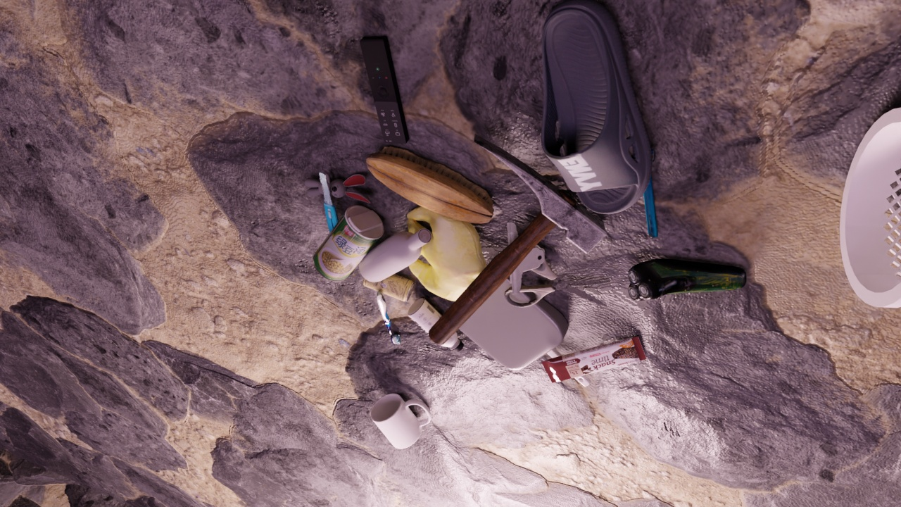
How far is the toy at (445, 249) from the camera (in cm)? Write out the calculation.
Endpoints: (446, 217), (446, 299)
True size ≈ 12.6 cm
Apparent size = 299 − 217 = 82 px
Focal length ≈ 650 px
Distance from the camera = focal length × true size / apparent size = 650 × 12.6 / 82 = 99.9 cm
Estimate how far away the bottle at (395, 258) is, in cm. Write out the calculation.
Endpoints: (361, 276), (430, 231)
True size ≈ 12.5 cm
Apparent size = √((430 − 361)² + (276 − 231)²) = 82 px
Distance from the camera = focal length × true size / apparent size = 650 × 12.5 / 82 = 99.1 cm
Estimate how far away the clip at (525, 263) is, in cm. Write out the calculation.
Endpoints: (515, 223), (518, 293)
True size ≈ 10.2 cm
Apparent size = √((518 − 515)² + (293 − 223)²) = 70 px
Distance from the camera = focal length × true size / apparent size = 650 × 10.2 / 70 = 94.7 cm
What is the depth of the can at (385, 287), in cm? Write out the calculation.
Endpoints: (364, 279), (410, 296)
True size ≈ 8.4 cm
Apparent size = √((410 − 364)² + (296 − 279)²) = 49 px
Distance from the camera = focal length × true size / apparent size = 650 × 8.4 / 49 = 111.4 cm
